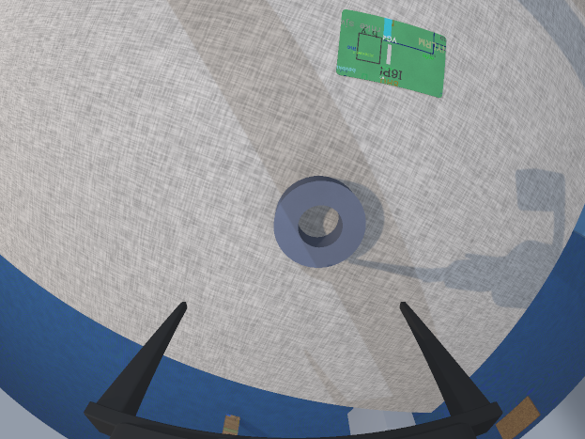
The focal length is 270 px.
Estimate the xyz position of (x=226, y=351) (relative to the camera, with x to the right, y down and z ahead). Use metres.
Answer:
(-0.069, 0.139, 0.260)

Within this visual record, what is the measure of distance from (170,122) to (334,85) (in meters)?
0.125

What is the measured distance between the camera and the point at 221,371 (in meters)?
0.272

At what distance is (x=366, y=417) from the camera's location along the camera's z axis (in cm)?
112.5

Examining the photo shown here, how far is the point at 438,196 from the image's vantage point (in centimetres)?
20.4

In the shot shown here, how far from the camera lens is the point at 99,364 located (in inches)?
47.40

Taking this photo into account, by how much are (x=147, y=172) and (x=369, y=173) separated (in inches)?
6.87

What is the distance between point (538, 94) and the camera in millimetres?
167

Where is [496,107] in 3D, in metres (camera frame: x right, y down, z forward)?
(0.176, -0.097, 0.176)

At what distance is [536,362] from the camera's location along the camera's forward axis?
128.2 cm

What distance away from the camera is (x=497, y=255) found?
224 millimetres

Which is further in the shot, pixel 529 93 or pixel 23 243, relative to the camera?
pixel 23 243

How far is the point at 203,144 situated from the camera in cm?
19.0

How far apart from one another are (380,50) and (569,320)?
2.363m

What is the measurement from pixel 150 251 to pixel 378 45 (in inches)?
9.90

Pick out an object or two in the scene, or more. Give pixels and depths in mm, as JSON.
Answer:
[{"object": "card", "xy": [391, 53], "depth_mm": 166}]

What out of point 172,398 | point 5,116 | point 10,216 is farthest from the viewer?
point 172,398
